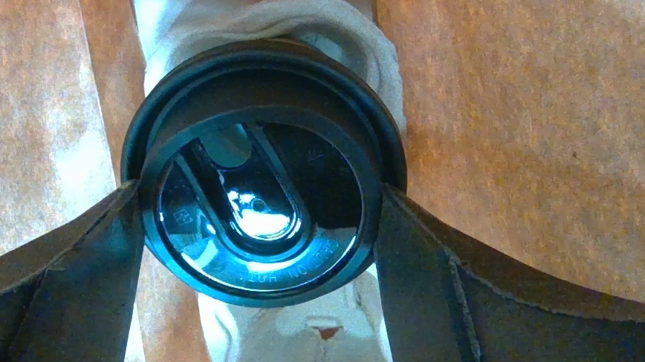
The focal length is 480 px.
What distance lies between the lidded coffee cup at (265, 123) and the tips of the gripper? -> 2.9 cm.
